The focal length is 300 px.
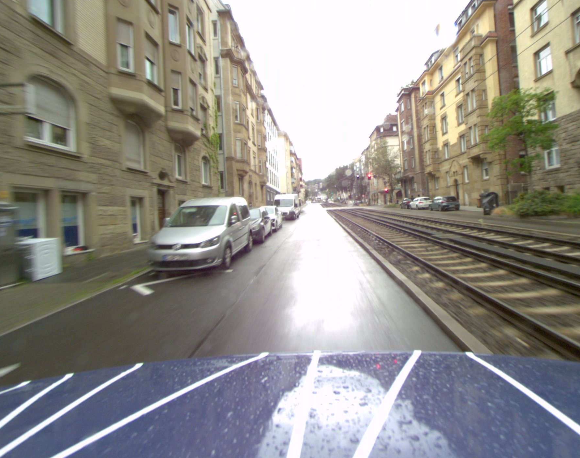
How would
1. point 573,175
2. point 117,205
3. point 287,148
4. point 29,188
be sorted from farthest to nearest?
point 287,148 → point 573,175 → point 117,205 → point 29,188

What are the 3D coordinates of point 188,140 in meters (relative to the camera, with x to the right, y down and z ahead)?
(-5.17, -4.65, 15.65)

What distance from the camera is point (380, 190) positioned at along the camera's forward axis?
70.6 meters

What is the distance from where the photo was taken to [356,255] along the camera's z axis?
344 inches

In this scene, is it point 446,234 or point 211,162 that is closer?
point 446,234

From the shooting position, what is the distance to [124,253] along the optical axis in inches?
434

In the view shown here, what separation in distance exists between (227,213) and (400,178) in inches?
1763

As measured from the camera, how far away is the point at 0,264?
655cm

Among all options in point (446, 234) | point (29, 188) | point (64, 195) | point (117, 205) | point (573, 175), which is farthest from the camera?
point (573, 175)

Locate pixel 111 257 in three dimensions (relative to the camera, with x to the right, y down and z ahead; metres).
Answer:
(-5.72, 0.87, 10.43)

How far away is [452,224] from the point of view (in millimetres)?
14446

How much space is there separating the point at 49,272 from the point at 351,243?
8695 millimetres

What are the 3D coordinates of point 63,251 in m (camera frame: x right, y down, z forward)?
(-6.13, 0.57, 8.87)

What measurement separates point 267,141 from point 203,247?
38.2 meters

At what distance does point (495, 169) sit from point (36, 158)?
29973mm

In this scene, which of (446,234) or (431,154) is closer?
(446,234)

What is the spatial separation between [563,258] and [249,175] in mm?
27402

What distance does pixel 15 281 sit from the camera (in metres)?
6.96

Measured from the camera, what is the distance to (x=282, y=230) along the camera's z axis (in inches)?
720

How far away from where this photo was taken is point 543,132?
16.0 m

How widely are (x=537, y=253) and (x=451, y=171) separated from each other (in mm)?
30289

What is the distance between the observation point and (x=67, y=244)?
9.17 meters

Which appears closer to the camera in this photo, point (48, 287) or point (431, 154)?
point (48, 287)
